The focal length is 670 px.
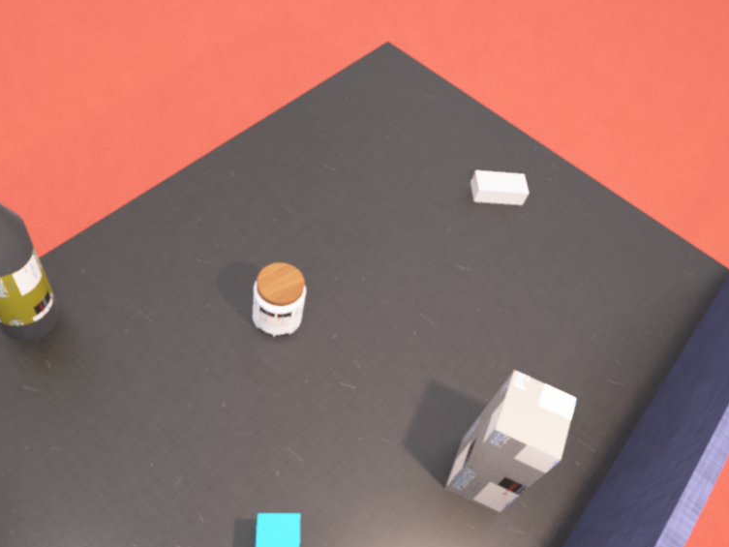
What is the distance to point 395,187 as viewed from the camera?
1.16 m

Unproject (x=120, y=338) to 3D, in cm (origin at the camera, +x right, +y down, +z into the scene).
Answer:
(-33.4, 8.9, 92.3)

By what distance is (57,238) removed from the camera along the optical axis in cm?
203.4

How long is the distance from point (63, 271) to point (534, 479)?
2.299ft

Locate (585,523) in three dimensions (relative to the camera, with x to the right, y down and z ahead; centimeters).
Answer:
(27.7, 31.3, 83.7)

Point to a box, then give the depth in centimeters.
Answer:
[511,442], 71.3 centimeters

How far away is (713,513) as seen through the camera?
1.87 m

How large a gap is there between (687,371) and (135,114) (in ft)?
6.69

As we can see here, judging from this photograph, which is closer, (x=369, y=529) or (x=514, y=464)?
(x=514, y=464)

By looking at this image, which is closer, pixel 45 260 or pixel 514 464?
pixel 514 464

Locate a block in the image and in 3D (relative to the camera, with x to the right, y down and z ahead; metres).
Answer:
[277,537], at (-0.099, 0.300, 0.763)

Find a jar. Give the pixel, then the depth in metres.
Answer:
(279,299), 0.886 metres

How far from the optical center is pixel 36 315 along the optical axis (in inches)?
34.17

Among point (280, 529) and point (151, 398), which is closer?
point (280, 529)

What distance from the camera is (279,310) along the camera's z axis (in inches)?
35.39

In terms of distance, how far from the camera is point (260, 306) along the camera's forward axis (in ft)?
2.97

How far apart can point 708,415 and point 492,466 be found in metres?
0.24

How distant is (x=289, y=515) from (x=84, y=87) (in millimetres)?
2093

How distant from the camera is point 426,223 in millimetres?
1129

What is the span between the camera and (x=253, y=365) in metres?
0.93
